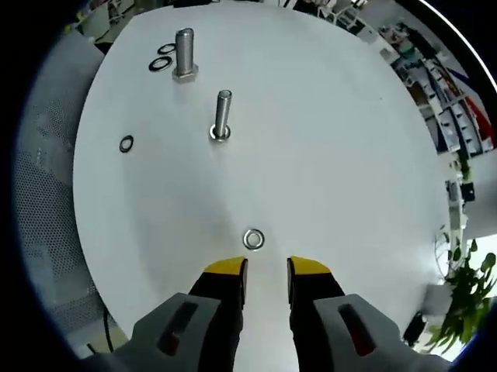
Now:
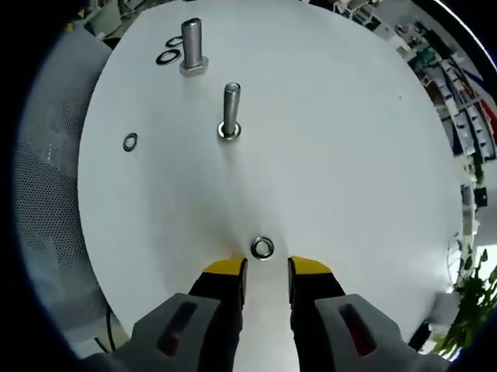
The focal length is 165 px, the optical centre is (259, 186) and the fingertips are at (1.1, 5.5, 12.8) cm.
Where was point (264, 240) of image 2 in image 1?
[254, 232]
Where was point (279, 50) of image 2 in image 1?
[266, 58]
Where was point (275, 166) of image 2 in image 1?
[263, 165]
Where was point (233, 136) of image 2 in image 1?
[223, 137]
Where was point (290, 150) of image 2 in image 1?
[277, 151]
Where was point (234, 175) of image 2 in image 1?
[226, 174]
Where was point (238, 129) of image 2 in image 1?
[227, 131]
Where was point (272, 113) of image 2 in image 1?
[259, 117]
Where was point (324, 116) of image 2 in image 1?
[308, 119]
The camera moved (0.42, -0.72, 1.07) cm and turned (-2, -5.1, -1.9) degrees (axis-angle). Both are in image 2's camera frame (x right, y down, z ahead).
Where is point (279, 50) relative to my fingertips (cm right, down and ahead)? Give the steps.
In image 1: (266, 58)
Lens distortion: too large to triangulate
Depth by eye ≈ 17.6 cm
Right of the camera ≈ 2.9 cm
Down from the camera ≈ -19.5 cm
Offset = (right, down, depth) - fingertips = (2.9, -19.5, 17.6) - (1.1, 5.5, 12.8) = (1.8, -25.0, 4.8) cm
Is that point where the fingertips would close? no
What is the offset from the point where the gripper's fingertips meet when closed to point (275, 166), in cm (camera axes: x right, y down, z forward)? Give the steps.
In image 1: (263, 165)
Lens distortion: small
With the camera's turn undone = (263, 165) rotated by (2, 5.1, 1.9) degrees = (279, 159)
Shift in y = 159 - 166 = -7 px, too small to triangulate
Depth by eye ≈ 14.3 cm
Right of the camera = (x - centre x) * depth / focal length = (275 - 259) * 14.3 / 165 = 1.4 cm
Down from the camera = (y - centre y) * depth / focal length = (166 - 186) * 14.3 / 165 = -1.7 cm
Offset = (right, down, depth) - fingertips = (1.4, -1.7, 14.3) - (1.1, 5.5, 12.8) = (0.3, -7.2, 1.5) cm
Is that point where the fingertips would close? no
